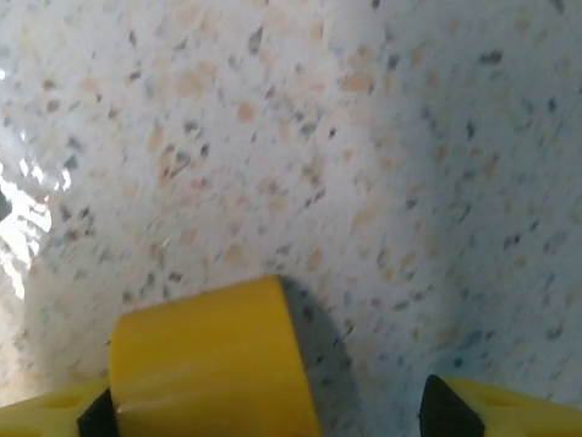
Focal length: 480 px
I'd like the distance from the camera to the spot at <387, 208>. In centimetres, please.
9.0 cm.

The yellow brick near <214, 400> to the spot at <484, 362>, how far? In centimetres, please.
6.0 cm.

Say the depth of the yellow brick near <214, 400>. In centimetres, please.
7.5 cm.

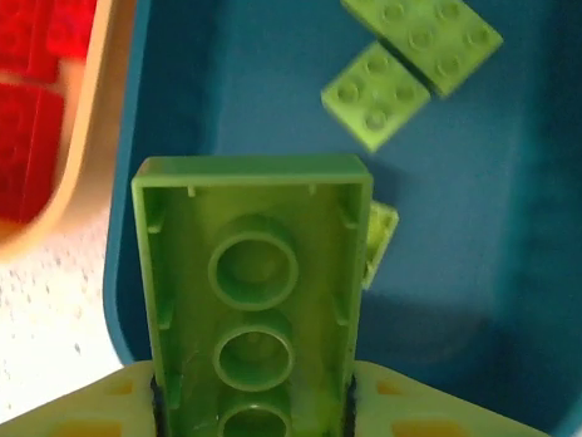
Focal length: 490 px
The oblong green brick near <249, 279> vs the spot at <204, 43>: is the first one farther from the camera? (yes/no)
No.

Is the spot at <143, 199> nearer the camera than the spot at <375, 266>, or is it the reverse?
The spot at <143, 199>.

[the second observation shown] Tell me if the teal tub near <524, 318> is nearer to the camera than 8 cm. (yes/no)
No.

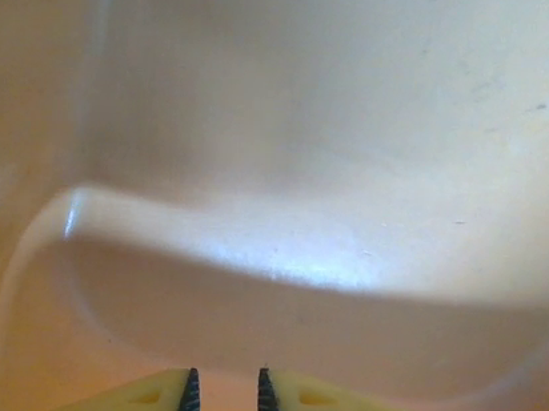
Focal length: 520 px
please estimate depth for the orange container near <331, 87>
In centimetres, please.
10.7 cm.

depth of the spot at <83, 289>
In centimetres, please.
11.9 cm.

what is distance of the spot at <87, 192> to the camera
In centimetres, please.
11.0 cm.

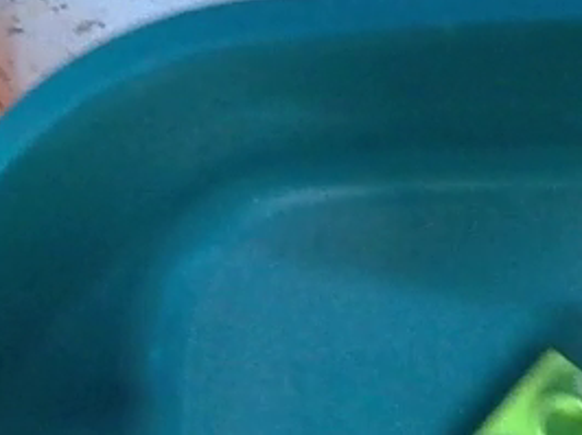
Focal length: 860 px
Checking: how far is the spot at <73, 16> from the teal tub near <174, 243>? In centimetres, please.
5.3 cm.

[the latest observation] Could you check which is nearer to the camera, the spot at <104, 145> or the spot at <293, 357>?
The spot at <104, 145>.

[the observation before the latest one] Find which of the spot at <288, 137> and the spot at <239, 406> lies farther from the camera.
The spot at <239, 406>.

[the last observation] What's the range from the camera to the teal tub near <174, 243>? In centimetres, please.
15.3 cm.

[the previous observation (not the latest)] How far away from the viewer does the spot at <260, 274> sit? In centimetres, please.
12.3 cm.

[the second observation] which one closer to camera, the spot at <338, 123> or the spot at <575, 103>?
The spot at <575, 103>.

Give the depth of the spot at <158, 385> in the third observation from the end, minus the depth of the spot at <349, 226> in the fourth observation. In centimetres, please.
-7.1 cm.

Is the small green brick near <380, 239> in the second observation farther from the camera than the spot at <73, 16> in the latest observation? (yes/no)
Yes.

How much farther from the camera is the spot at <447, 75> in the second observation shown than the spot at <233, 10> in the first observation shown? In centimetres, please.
12.6 cm.

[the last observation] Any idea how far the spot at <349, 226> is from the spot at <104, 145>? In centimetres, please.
5.5 cm.

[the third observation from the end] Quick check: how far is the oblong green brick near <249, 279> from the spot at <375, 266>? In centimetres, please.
12.7 cm.

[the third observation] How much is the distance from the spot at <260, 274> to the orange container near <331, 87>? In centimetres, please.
4.6 cm.

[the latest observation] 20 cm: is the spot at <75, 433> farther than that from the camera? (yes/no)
No.

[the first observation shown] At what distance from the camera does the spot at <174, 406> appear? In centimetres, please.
7.5 cm.

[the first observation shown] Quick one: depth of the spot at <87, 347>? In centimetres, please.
9.0 cm.

